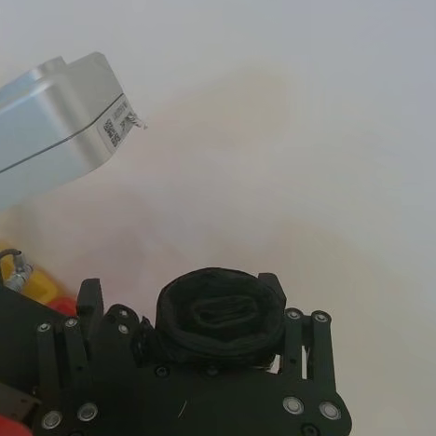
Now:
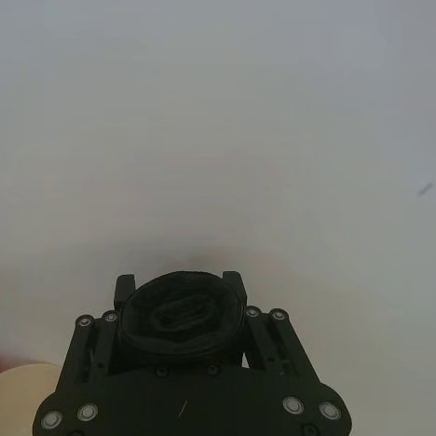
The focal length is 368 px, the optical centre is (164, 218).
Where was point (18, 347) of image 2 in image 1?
hidden
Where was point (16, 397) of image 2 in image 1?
hidden
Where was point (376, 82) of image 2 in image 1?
out of view
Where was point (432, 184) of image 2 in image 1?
out of view
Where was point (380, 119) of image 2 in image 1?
out of view
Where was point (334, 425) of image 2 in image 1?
on the gripper
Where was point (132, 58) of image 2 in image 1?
out of view
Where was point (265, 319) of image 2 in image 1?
on the gripper
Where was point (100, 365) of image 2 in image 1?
on the gripper
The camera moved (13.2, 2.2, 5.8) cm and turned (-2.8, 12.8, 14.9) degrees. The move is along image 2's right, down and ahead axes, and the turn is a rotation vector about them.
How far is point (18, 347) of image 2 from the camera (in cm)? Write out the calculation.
In image 1: hidden, so can't triangulate
Depth by eye ≈ 30.4 cm
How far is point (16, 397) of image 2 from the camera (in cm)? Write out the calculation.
In image 1: hidden, so can't triangulate
Depth by eye ≈ 30.2 cm
